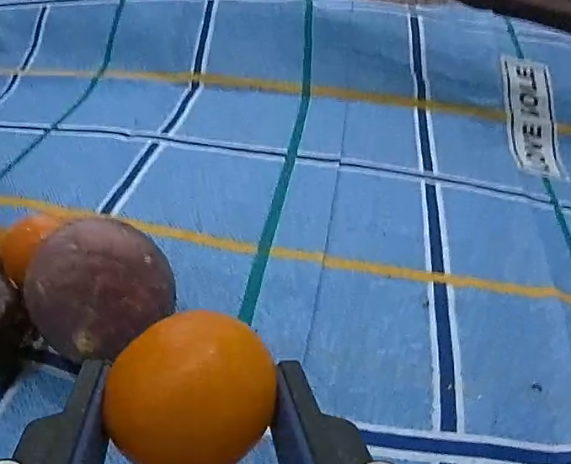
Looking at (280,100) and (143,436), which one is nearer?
(143,436)

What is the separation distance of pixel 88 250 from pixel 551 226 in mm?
221

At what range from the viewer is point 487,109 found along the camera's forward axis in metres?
0.32

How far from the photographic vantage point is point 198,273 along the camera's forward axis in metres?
0.21

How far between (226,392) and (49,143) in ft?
0.81

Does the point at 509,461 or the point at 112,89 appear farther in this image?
the point at 112,89

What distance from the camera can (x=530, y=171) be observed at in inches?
11.32

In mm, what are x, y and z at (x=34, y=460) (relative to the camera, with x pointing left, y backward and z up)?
(42, -75, -40)

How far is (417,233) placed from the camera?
0.23 metres

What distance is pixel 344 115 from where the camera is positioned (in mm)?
317

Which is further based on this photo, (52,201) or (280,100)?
(280,100)

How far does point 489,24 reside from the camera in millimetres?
335

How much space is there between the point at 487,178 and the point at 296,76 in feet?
0.48

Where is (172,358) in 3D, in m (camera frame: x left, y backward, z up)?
(0.022, -0.100, -0.026)

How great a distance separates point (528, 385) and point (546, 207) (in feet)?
0.41

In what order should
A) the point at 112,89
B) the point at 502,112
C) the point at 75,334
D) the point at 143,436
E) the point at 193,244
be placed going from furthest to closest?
the point at 112,89 → the point at 502,112 → the point at 193,244 → the point at 75,334 → the point at 143,436

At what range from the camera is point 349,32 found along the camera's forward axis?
33.8 centimetres

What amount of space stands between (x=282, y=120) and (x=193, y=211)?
10.2cm

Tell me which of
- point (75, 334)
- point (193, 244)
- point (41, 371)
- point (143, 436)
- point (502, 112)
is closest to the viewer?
point (143, 436)

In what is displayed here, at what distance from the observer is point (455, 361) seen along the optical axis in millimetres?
175

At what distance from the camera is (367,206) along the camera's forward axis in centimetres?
24.8

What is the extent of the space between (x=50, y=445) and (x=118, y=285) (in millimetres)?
71

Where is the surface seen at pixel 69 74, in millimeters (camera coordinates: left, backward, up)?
(163, -361, 124)
